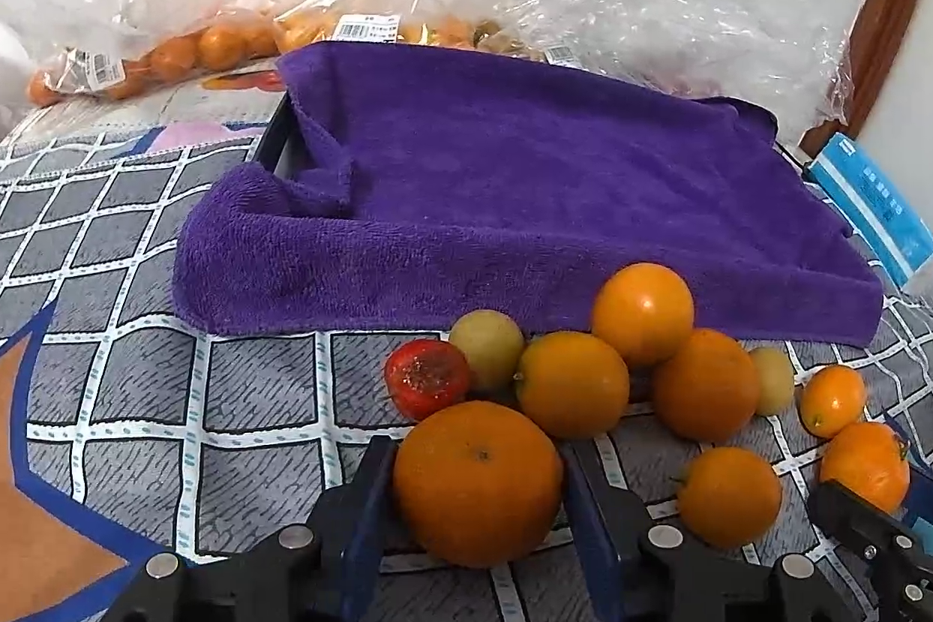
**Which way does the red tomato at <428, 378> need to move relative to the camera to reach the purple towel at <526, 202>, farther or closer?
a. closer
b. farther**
b

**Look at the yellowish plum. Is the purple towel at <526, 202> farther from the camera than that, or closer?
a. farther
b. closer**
a

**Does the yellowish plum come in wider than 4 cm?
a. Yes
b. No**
b

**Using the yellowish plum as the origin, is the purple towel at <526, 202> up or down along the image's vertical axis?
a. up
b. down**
a

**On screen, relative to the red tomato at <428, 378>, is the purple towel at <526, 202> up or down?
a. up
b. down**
a

